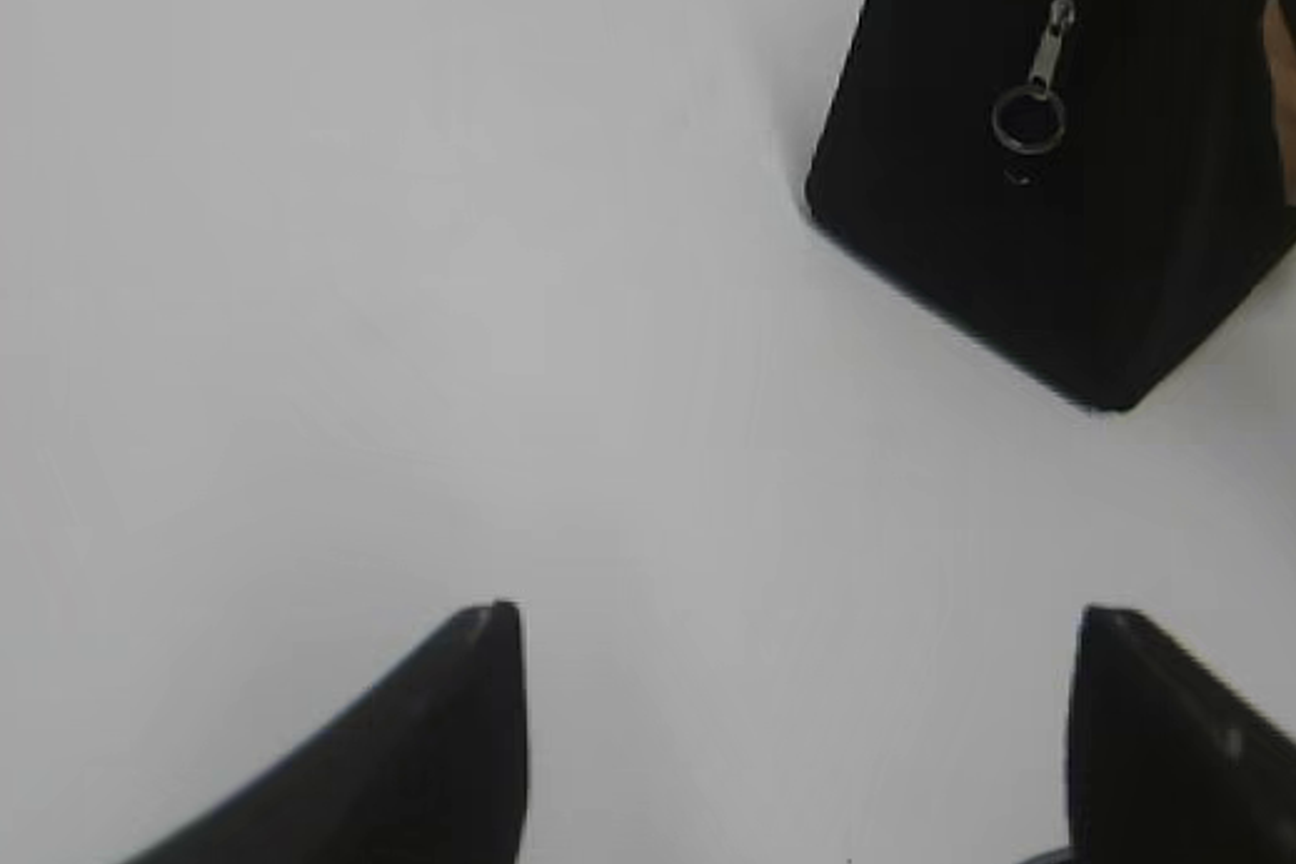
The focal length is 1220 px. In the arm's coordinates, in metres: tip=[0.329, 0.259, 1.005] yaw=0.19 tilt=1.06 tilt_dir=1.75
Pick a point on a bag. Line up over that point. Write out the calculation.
Bag: pixel (1122, 86)
Spot straight below the gripper: below the picture
Gap right in the picture ≈ 0.107 m
Gap up in the picture ≈ 0.266 m
Picture right, in the arm's axes = (cos(yaw), sin(yaw)) = (cos(0.19), sin(0.19)) = (0.982, 0.189)
Picture up, in the arm's axes = (-sin(yaw), cos(yaw)) = (-0.189, 0.982)
Move = gap right · picture right + gap up · picture up = 0.107 · (0.982, 0.189) + 0.266 · (-0.189, 0.982) = (0.055, 0.281) m
New position = tip + move = (0.329, 0.259) + (0.055, 0.281) = (0.384, 0.540) m
Distance to move = √(0.055² + 0.281²) = 0.286 m
Lined up already (within 0.02 m)? 0.286 ≥ 0.02, so no
